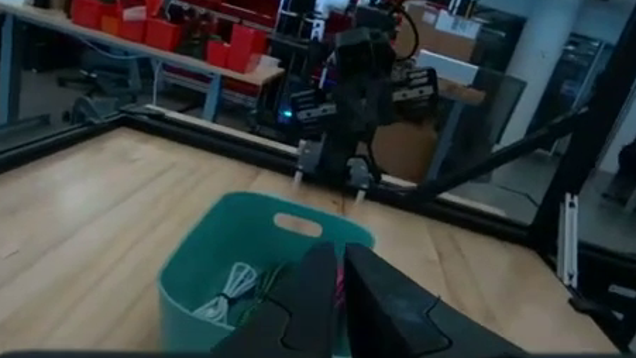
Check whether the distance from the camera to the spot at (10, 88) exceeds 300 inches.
no
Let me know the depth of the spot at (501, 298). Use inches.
22.4 inches
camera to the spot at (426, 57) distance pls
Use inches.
90.6 inches
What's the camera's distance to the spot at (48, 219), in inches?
17.2 inches
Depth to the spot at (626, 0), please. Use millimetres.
4806 millimetres
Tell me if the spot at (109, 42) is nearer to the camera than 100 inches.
yes
